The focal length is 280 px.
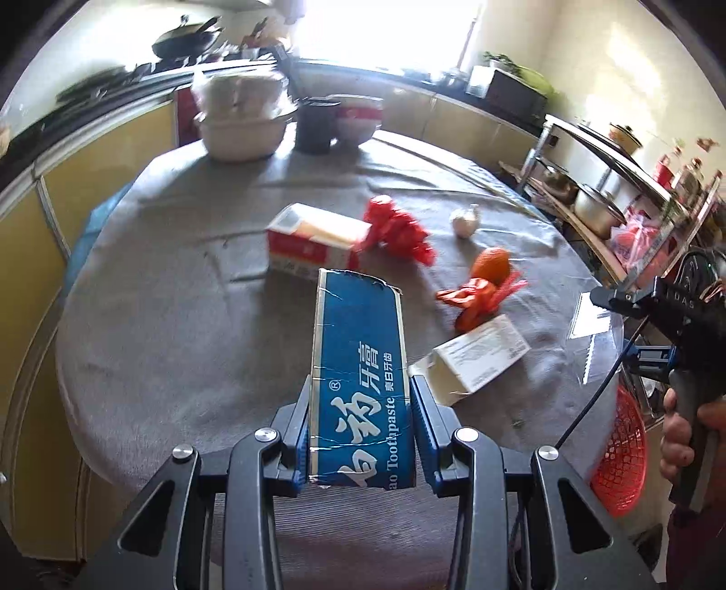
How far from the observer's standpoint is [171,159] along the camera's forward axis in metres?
0.371

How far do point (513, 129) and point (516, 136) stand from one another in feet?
0.151

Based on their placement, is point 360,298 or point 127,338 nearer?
point 360,298

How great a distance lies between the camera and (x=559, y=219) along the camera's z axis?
93.0cm

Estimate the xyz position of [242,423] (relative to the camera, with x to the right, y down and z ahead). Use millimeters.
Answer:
(-78, 73, 160)

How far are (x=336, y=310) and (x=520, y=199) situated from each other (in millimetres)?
659

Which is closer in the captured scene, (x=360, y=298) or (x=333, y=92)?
(x=360, y=298)

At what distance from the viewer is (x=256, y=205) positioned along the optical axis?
31.3cm

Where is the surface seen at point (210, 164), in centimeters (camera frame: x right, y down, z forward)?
(-25.7, -24.8, 37.3)

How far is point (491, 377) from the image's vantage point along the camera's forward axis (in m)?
0.203

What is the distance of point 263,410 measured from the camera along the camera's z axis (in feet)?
0.558

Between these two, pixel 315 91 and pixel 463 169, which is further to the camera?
pixel 315 91

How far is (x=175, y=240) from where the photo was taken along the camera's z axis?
249mm

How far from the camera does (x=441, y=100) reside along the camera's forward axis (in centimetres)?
116.4

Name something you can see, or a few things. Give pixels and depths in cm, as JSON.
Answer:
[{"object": "grey table", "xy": [159, 318], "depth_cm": 19.0}, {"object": "blue toothpaste box", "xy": [359, 363], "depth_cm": 10.6}]

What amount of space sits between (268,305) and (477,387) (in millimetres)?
179

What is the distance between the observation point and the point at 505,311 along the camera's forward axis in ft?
0.928

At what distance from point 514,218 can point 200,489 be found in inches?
22.72
